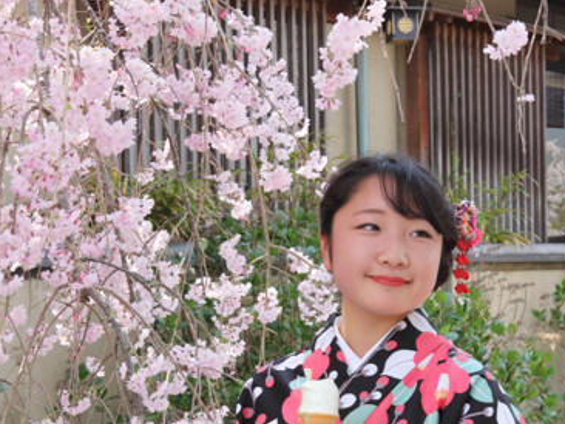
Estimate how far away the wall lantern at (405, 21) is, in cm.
739.5
